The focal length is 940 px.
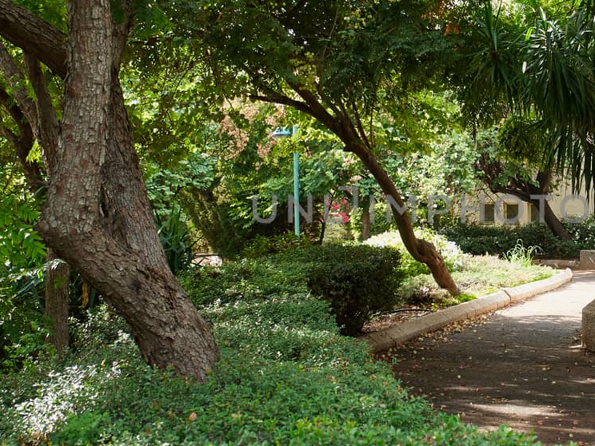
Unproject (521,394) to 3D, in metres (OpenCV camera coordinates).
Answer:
(2.28, 1.76, 9.46)

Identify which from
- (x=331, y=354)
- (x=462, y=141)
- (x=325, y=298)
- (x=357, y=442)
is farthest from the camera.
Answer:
(x=462, y=141)

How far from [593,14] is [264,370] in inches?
299

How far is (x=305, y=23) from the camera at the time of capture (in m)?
12.3

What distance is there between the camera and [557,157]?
12.1 metres

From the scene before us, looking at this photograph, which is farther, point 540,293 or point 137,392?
point 540,293

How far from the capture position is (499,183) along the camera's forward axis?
90.5 feet

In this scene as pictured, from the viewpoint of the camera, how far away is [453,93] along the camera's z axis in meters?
13.1

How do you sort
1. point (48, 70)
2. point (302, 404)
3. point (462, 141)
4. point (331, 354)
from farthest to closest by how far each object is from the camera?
point (462, 141)
point (48, 70)
point (331, 354)
point (302, 404)

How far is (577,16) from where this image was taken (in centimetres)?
1158

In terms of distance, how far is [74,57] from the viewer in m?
5.97

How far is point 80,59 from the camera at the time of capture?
5.95 metres

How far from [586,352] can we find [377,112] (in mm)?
5198

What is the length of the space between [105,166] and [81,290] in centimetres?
345

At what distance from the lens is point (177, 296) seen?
6343 millimetres

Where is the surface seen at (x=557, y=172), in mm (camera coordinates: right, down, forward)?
(3571, -700, 12662)

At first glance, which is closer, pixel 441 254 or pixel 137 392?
pixel 137 392

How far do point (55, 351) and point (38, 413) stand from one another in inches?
73.2

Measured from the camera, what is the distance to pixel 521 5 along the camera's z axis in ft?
62.8

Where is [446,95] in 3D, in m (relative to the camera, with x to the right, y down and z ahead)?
(2.34, -2.01, 14.62)

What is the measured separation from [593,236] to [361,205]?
7584mm

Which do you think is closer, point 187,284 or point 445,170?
point 187,284

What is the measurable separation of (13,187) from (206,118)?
271 centimetres
